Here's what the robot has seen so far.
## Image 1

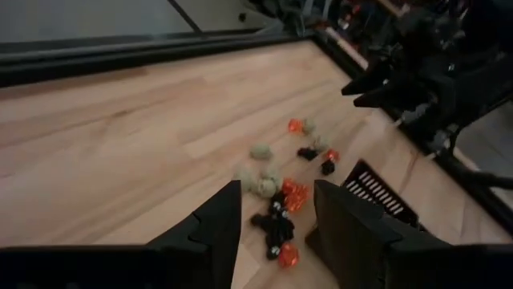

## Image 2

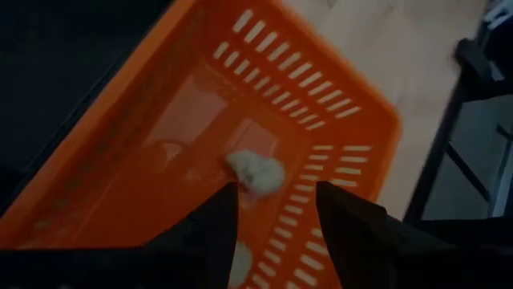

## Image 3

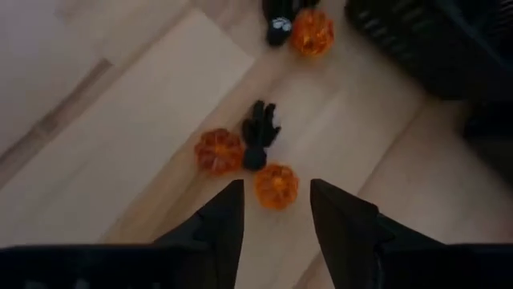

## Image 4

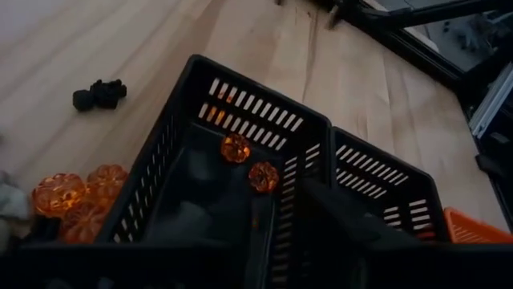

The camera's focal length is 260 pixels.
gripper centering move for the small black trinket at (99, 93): left 121 millimetres / up 29 millimetres
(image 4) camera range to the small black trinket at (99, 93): 179 millimetres
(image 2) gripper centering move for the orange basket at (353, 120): right 42 millimetres / up 20 millimetres
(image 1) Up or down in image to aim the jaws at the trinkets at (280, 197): down
